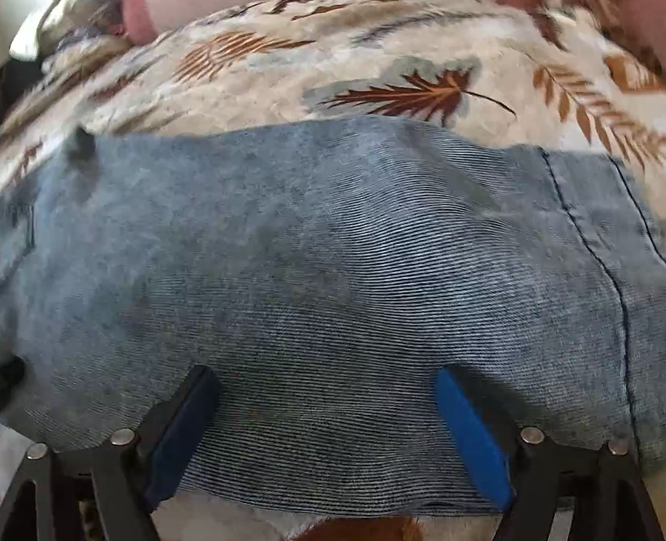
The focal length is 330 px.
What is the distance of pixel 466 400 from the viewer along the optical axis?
0.267 feet

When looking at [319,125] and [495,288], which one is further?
[319,125]

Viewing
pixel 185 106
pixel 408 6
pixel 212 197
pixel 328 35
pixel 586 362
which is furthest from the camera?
pixel 408 6

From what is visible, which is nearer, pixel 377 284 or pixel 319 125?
pixel 377 284

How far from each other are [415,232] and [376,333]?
0.132 ft

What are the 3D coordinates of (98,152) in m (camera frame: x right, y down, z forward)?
(-0.185, -0.096, 0.203)

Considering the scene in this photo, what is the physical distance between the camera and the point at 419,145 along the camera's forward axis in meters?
0.142

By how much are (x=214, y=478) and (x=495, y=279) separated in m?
0.120

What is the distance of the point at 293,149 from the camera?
0.543 ft

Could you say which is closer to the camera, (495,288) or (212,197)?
(495,288)

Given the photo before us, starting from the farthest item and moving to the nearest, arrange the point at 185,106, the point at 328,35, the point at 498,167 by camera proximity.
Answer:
the point at 328,35, the point at 185,106, the point at 498,167

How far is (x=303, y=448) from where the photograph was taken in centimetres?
9.6

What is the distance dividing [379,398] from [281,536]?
0.061m

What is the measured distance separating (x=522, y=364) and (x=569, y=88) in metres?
0.266

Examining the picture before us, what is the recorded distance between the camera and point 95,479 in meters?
0.048

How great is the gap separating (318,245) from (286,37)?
0.279 metres

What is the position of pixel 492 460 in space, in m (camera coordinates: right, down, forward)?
(0.038, 0.045, 0.063)

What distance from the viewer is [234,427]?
100 mm

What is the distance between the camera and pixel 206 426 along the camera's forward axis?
9.1 cm

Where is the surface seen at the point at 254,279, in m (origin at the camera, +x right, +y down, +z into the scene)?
(-0.031, 0.003, 0.128)

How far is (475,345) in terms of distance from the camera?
0.102 meters

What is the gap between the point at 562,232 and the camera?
0.381 ft

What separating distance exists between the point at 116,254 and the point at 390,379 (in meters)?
0.145
